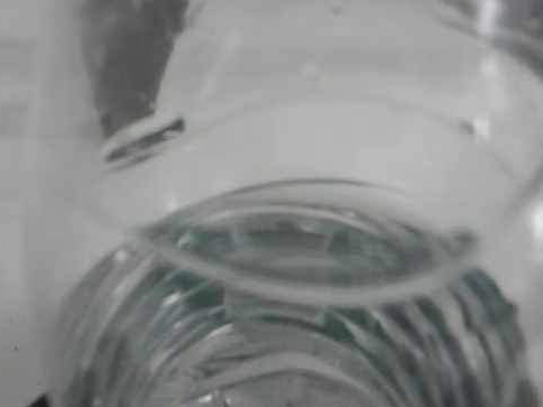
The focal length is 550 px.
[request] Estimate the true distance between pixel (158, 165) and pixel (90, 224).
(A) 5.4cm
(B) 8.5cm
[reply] A
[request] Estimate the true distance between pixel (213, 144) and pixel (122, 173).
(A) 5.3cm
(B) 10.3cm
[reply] A
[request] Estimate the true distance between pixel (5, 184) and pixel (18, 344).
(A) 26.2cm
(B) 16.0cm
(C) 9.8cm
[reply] C
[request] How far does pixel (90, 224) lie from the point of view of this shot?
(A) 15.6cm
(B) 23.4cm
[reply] B
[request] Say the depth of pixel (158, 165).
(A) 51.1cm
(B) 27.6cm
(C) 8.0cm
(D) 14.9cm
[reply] B
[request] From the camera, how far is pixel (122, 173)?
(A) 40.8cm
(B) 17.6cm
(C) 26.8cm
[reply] C
